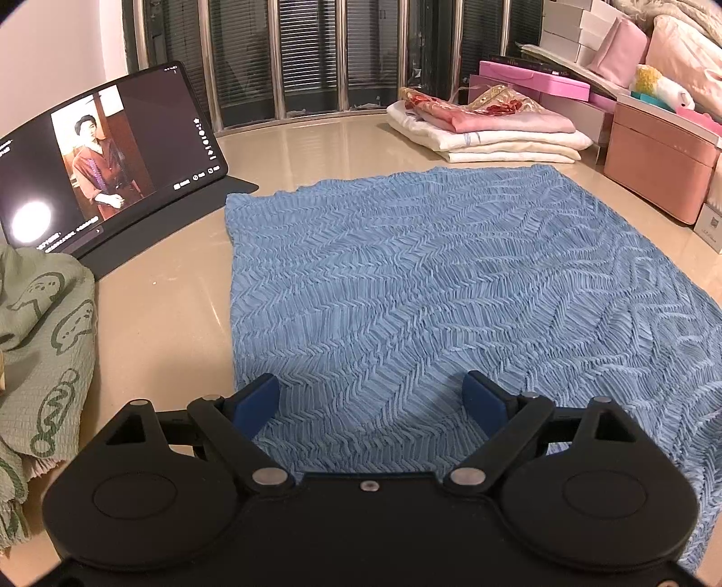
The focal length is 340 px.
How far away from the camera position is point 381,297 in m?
0.198

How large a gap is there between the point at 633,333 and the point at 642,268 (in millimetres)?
96

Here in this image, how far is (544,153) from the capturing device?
0.412m

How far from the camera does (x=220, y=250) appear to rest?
250mm

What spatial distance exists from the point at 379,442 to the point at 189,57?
0.716 m

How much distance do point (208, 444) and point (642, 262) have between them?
0.333 metres

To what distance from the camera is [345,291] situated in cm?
20.2

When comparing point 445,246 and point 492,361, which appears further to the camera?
point 445,246

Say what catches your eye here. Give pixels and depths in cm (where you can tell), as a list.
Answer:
- green patterned cloth (41, 343)
- beige table (153, 316): 19.4 cm
- tablet (94, 158)
- blue textured garment (442, 288): 20.3 cm

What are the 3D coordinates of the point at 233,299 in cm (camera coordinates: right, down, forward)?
(-8.5, 0.1, 19.8)

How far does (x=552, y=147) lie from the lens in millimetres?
405

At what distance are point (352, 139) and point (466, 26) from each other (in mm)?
453

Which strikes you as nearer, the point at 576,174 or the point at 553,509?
the point at 553,509

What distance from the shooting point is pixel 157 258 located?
0.807ft

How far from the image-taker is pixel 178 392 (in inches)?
6.01

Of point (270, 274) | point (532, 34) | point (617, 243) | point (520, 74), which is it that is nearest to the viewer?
point (270, 274)

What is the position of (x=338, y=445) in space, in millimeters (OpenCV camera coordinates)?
(-13, 62, 130)

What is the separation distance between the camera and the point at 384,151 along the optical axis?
0.425m
